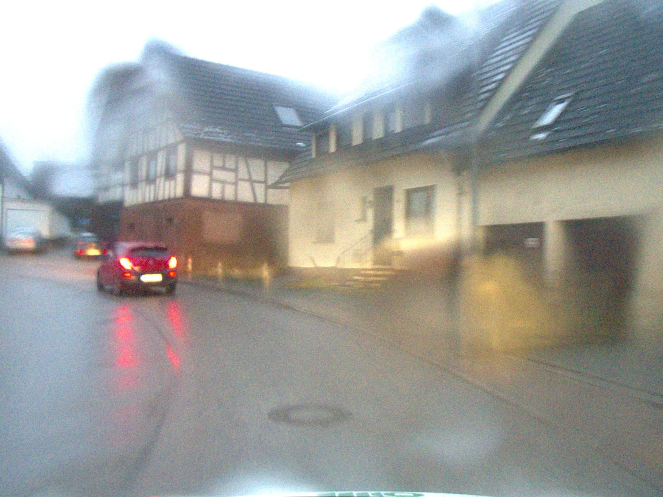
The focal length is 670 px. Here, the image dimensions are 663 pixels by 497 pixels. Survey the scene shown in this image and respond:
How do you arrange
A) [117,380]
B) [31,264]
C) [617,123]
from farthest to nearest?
[31,264]
[617,123]
[117,380]

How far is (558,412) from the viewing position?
608 centimetres

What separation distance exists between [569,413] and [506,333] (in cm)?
381

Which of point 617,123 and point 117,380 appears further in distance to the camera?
point 617,123

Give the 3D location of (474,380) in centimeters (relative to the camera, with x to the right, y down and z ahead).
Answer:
(163, 144, 764)

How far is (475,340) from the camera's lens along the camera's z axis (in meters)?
10.1

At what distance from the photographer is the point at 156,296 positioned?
17.8 metres

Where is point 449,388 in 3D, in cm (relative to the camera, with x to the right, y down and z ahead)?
(126, 143, 716)

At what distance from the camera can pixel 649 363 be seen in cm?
842

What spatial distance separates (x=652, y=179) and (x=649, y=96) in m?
1.57

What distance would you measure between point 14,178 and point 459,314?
37.6m

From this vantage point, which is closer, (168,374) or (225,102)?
(168,374)

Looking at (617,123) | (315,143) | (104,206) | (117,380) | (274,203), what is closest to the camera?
(117,380)

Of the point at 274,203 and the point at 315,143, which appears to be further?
the point at 274,203

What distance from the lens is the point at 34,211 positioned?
143ft

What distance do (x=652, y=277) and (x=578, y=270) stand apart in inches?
79.9

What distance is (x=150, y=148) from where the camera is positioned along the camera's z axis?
28694mm

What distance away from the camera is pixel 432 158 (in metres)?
18.0

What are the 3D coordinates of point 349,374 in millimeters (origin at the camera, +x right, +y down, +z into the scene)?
(218, 1445, 8041)

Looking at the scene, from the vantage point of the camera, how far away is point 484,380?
7585 millimetres

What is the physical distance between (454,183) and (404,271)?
314cm

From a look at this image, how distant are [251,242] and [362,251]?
22.7 ft

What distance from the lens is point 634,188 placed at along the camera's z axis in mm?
12395
